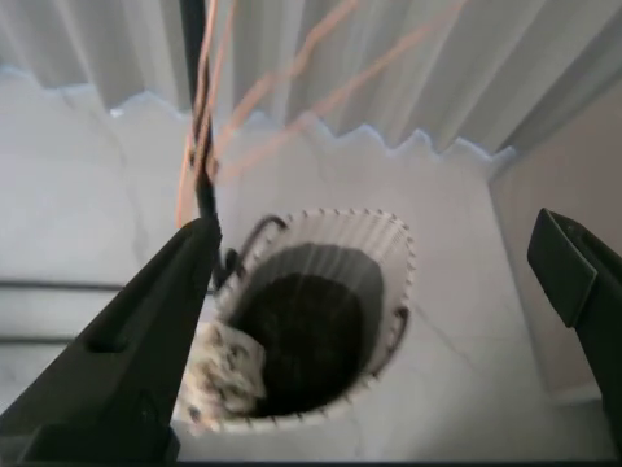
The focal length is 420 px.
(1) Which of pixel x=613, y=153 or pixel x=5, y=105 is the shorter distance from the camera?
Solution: Pixel x=613, y=153.
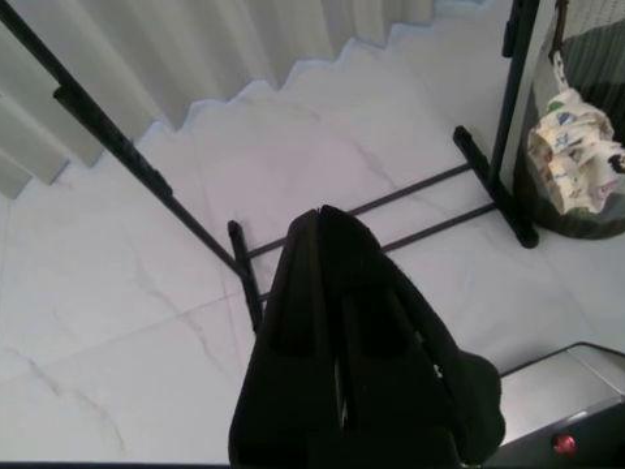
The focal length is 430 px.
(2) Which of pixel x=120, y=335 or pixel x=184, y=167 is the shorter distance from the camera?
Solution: Pixel x=120, y=335.
